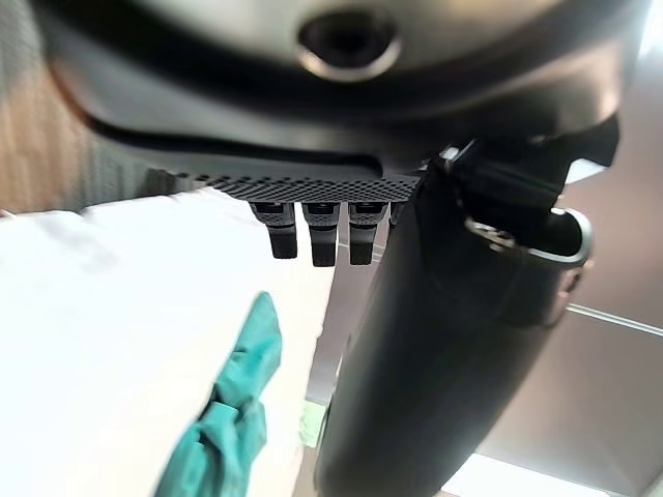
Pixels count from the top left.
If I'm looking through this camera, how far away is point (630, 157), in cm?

114.3 cm

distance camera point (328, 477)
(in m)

0.087 m

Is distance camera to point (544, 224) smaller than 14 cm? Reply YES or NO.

YES

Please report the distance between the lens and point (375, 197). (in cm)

9.8 cm

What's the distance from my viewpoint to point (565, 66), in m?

0.042 m

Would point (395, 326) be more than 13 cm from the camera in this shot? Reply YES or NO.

NO

